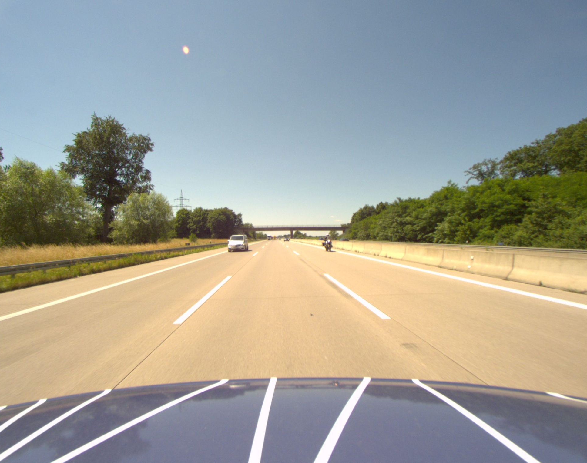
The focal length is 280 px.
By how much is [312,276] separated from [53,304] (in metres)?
8.29

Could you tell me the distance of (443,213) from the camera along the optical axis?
5542cm

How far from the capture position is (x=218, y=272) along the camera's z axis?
1264 cm

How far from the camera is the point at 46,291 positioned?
28.7 feet

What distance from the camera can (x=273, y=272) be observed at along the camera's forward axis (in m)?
12.4

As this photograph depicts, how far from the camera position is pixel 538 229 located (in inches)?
1362

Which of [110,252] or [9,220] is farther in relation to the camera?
[9,220]

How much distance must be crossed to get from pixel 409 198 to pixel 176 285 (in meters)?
65.7

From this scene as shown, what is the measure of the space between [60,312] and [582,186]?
54.7 meters

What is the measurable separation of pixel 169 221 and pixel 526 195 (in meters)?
54.7

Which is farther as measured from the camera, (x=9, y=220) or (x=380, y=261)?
(x=9, y=220)

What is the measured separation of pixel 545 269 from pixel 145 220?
39.3m

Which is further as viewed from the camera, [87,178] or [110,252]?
[87,178]

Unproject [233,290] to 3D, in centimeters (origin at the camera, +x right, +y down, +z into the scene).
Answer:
(-195, 186, 851)

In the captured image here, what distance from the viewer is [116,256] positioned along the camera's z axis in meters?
16.8

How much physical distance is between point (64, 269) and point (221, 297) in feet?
30.2

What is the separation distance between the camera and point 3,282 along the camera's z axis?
350 inches

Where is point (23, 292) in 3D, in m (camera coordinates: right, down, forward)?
(-9.12, 2.07, 8.55)

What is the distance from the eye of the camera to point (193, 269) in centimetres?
1430

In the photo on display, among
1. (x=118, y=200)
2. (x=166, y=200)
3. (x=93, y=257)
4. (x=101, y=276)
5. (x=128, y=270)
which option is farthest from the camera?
(x=118, y=200)

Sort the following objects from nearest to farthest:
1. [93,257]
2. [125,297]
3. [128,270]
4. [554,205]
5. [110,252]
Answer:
[125,297]
[128,270]
[93,257]
[110,252]
[554,205]

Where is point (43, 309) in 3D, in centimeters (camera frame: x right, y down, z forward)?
(-629, 197, 639)

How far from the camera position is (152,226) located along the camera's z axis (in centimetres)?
3595
